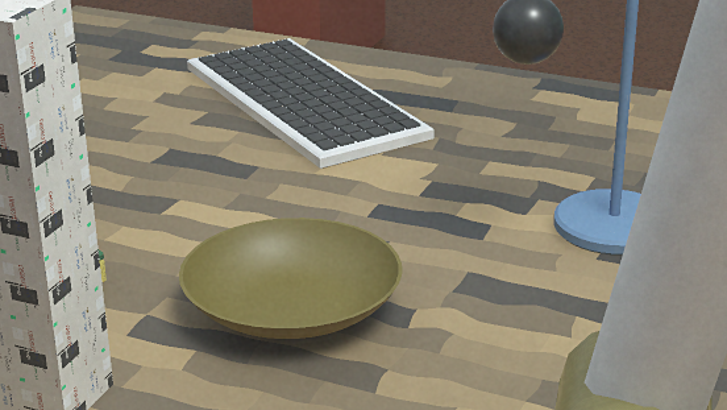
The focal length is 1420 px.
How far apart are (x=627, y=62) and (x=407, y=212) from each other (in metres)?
0.24

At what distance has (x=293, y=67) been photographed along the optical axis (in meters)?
1.56

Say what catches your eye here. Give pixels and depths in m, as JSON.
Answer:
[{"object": "bowl", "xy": [290, 277], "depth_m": 1.171}, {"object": "keyboard", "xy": [310, 103], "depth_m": 1.464}]

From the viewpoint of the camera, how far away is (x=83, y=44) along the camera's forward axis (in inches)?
65.78

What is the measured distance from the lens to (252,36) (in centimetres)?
169.0

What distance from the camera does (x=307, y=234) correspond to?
1195 mm

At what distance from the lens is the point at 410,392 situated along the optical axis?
1029 mm

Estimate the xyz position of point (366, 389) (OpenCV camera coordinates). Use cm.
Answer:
(0.2, 13.4, 103.2)

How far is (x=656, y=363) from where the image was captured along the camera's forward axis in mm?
736

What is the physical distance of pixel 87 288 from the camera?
3.229ft

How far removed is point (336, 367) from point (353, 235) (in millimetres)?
156

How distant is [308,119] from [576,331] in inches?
17.16

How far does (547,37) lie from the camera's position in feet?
3.68

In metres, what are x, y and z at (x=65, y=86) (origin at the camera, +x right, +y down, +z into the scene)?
(-0.192, -0.076, 0.918)
